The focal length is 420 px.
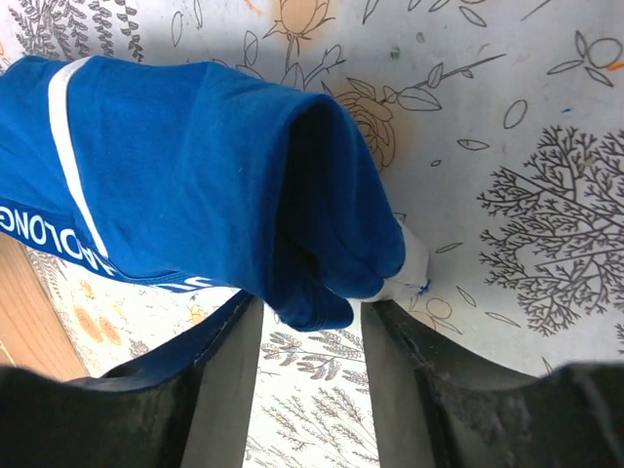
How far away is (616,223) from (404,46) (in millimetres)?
66

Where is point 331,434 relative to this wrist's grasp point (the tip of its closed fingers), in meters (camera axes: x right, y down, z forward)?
(0.010, 0.081, 0.061)

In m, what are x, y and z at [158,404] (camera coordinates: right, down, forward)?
(-0.018, 0.020, 0.050)

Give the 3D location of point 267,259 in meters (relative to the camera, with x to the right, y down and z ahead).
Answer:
(-0.010, 0.006, 0.098)

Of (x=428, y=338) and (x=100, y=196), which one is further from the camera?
(x=100, y=196)

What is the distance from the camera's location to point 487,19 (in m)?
0.094

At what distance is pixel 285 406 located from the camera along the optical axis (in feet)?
0.733

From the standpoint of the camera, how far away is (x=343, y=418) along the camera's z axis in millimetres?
196

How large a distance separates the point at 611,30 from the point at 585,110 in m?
0.016

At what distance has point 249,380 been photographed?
11.3 centimetres

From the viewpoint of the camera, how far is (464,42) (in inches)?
3.87

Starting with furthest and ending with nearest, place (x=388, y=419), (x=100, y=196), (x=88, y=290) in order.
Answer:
(x=88, y=290), (x=100, y=196), (x=388, y=419)

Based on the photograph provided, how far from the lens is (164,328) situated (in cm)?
27.0

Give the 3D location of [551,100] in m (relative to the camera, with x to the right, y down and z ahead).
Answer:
(0.053, -0.030, 0.093)

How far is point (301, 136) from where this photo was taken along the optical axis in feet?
0.318

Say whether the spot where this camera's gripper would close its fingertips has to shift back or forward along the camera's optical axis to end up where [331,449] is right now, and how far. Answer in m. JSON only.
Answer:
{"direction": "forward", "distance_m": 0.067}

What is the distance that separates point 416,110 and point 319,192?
3.6cm

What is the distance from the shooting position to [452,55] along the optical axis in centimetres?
10.1

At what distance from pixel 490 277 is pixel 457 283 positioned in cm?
1.0

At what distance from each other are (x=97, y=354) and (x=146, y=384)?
381 mm

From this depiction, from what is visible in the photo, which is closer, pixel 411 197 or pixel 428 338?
pixel 428 338

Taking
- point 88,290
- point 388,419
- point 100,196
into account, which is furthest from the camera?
point 88,290

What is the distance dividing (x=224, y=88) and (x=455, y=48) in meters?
0.057

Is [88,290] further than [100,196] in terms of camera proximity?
Yes

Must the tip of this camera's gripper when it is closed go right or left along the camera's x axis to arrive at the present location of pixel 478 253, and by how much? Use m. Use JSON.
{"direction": "right", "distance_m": 0.048}

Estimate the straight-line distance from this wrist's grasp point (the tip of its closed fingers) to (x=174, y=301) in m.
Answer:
0.126

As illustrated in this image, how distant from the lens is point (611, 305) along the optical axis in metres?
0.105
